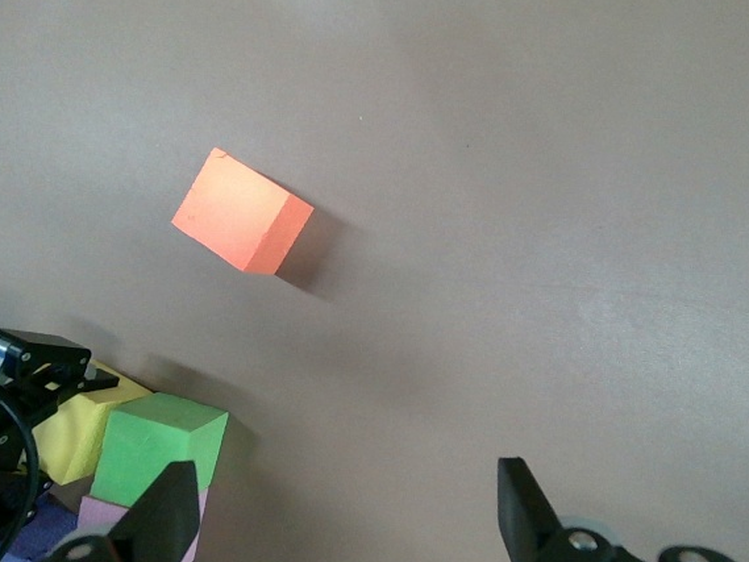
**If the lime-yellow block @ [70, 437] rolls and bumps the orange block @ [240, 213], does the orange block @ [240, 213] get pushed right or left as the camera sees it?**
right

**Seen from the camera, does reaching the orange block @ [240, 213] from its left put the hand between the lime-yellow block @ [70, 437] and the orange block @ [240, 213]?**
yes

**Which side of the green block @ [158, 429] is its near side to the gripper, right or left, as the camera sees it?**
right

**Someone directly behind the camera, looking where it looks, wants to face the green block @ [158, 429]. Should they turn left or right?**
left

